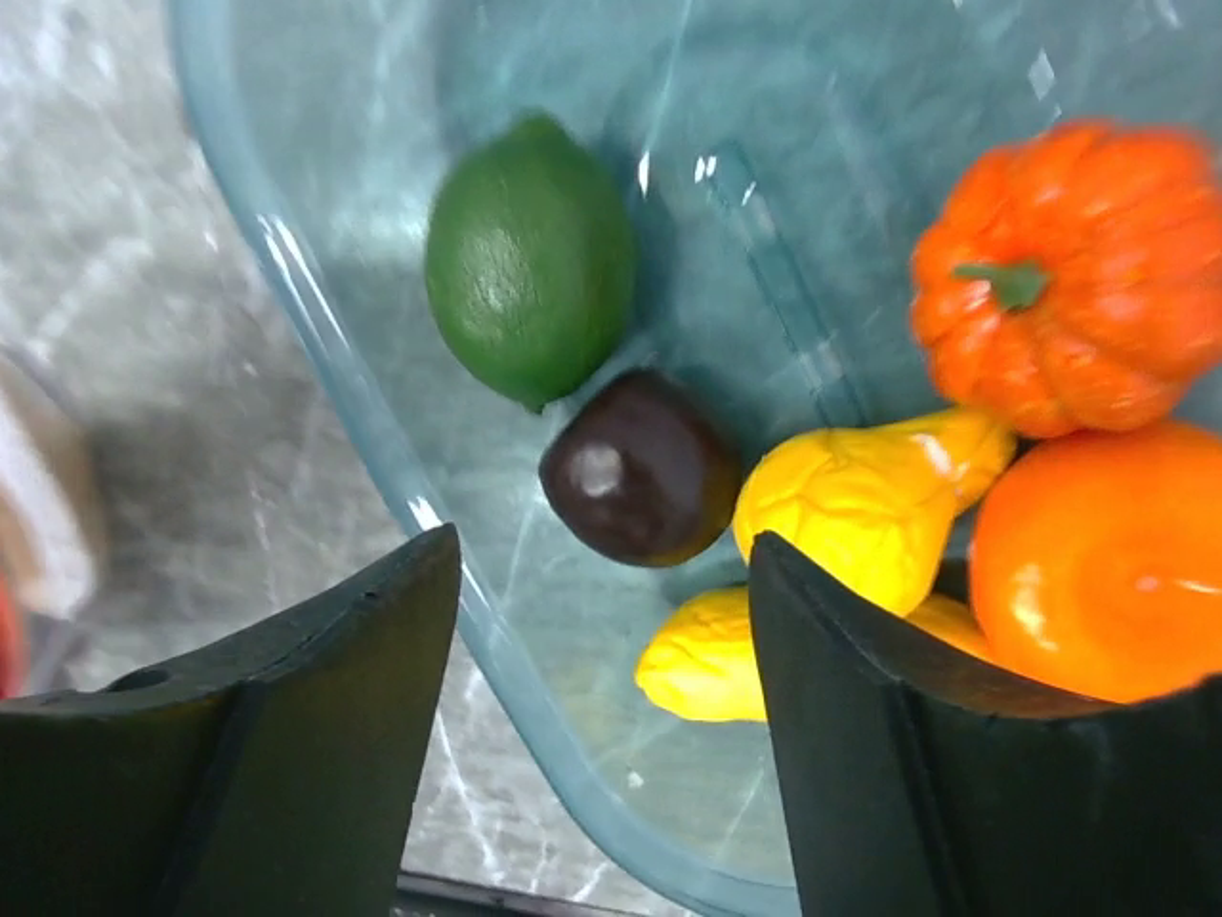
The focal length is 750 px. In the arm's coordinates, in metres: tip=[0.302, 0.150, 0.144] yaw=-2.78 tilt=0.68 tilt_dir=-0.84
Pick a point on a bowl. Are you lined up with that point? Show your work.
Bowl: pixel (783, 142)
Going straight down, the gripper lands at: (689, 450)
Offset right in the image ≈ 0.019 m
Offset up in the image ≈ 0.095 m
Image right, in the arm's axes = (cos(yaw), sin(yaw)) = (cos(-2.78), sin(-2.78)) = (-0.935, -0.354)
Image up, in the arm's axes = (-sin(yaw), cos(yaw)) = (0.354, -0.935)
Move = offset right * image right + offset up * image up = 0.019 * (-0.935, -0.354) + 0.095 * (0.354, -0.935) = (0.016, -0.096) m
Goal = tip + move = (0.302, 0.150) + (0.016, -0.096) = (0.318, 0.054) m
Distance to move = sqrt(0.016^2 + (-0.096)^2) = 0.097 m
Lined up (within 0.02 m)? 0.097 >= 0.02, so no
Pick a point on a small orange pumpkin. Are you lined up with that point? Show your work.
Small orange pumpkin: pixel (1066, 272)
Going straight down, the gripper lands at: (689, 450)
Offset right in the image ≈ 0.093 m
Offset up in the image ≈ 0.054 m
Image right, in the arm's axes = (cos(yaw), sin(yaw)) = (cos(-2.78), sin(-2.78)) = (-0.935, -0.354)
Image up, in the arm's axes = (-sin(yaw), cos(yaw)) = (0.354, -0.935)
Move = offset right * image right + offset up * image up = 0.093 * (-0.935, -0.354) + 0.054 * (0.354, -0.935) = (-0.068, -0.083) m
Goal = tip + move = (0.302, 0.150) + (-0.068, -0.083) = (0.234, 0.067) m
Distance to move = sqrt((-0.068)^2 + (-0.083)^2) = 0.107 m
Lined up (within 0.02 m)? 0.107 >= 0.02, so no
